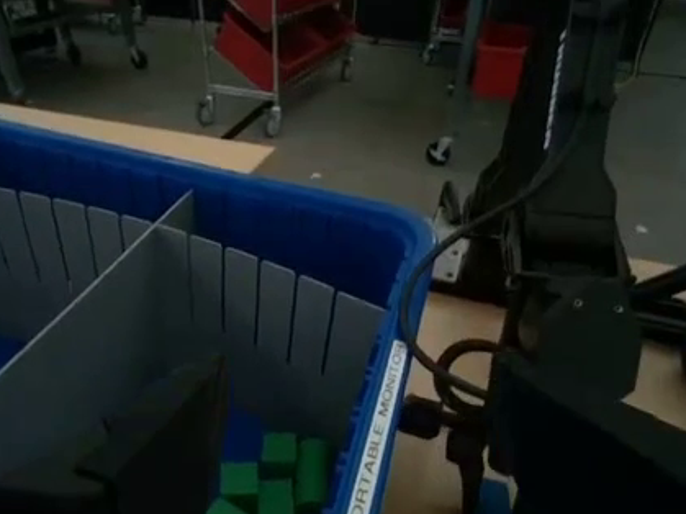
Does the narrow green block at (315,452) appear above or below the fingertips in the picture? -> Below
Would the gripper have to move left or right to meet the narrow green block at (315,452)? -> Left
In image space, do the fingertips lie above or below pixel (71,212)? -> Below
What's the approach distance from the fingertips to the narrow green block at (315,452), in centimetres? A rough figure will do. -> 29 centimetres
